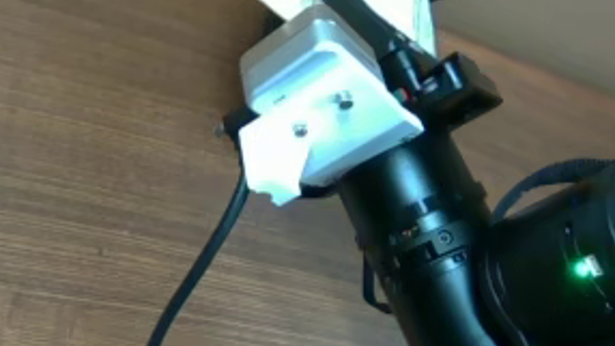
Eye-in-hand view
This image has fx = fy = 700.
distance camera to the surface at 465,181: 31.6 centimetres.
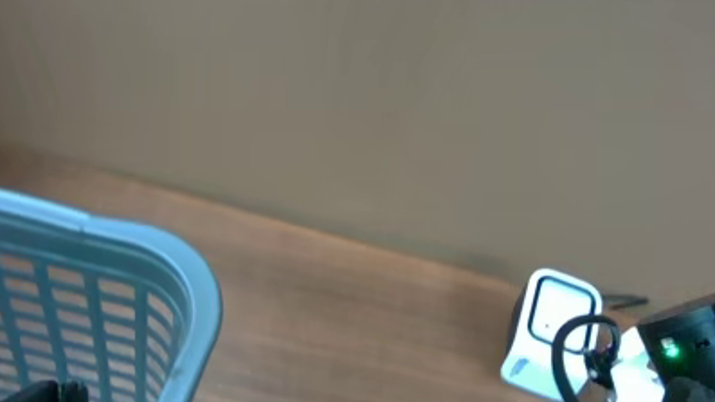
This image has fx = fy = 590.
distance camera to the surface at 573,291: 67.9 centimetres.
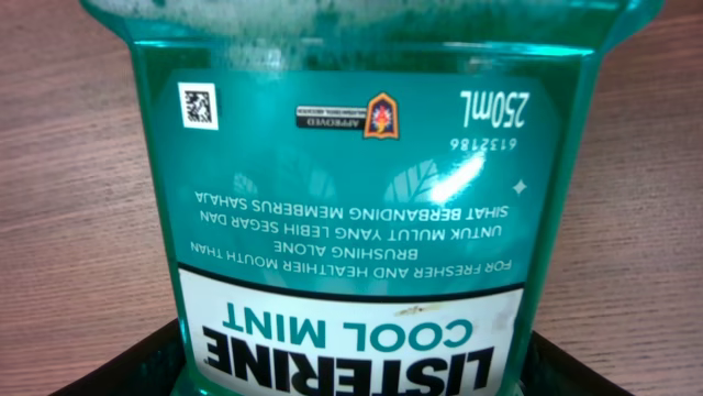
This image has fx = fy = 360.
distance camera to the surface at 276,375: 6.0 centimetres.
